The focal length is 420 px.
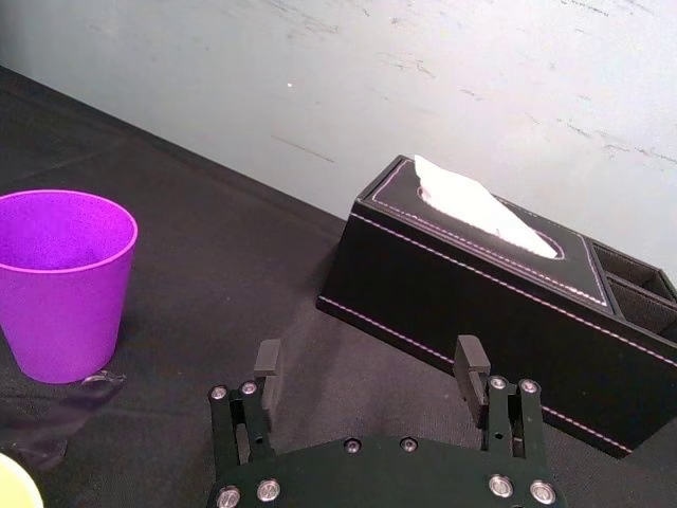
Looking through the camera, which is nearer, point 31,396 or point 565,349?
point 31,396

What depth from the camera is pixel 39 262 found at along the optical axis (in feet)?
0.686

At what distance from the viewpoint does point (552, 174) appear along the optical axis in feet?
1.937

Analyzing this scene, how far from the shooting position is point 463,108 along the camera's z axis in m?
0.590

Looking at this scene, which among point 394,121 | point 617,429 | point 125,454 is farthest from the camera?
point 394,121

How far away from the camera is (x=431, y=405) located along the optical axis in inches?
10.70

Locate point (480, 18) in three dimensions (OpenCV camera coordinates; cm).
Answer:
(17.9, -31.4, 53.5)

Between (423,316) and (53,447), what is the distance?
0.705 feet

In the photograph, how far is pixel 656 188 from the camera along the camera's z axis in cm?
55.9

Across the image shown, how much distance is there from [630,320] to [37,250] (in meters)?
0.381

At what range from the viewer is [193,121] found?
75.0 cm

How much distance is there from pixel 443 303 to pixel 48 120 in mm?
432

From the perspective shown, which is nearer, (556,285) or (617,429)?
(556,285)

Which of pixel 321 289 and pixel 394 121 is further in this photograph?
pixel 394 121

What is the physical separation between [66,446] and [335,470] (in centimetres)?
14.4

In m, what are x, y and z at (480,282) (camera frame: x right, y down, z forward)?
(0.086, 0.013, 0.258)

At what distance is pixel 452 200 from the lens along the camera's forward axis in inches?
11.57

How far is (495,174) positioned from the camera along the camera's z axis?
2.019 feet

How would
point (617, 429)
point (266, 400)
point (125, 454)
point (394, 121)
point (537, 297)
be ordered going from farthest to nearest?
point (394, 121) > point (617, 429) > point (537, 297) > point (125, 454) > point (266, 400)

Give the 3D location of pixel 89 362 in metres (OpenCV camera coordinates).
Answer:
(-0.127, 0.051, 0.208)

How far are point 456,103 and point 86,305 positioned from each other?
0.549 m

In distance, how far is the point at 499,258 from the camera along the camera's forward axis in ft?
0.842

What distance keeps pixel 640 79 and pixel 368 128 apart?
0.356 m
